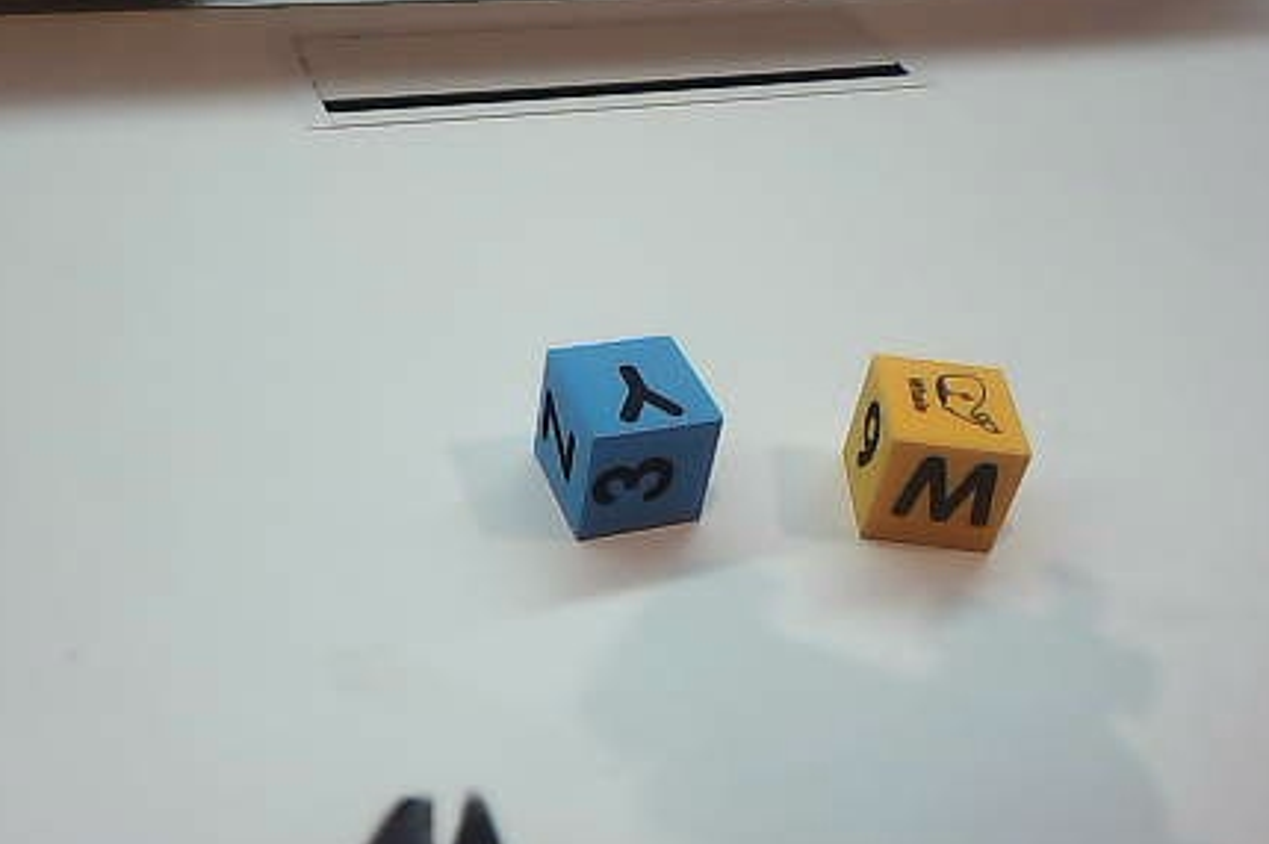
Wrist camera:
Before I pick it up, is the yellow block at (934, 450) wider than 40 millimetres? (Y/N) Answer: Y
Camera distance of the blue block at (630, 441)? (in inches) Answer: 18.1
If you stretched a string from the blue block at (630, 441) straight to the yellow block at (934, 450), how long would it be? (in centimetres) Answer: 10.9
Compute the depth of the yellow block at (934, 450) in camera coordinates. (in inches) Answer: 18.7
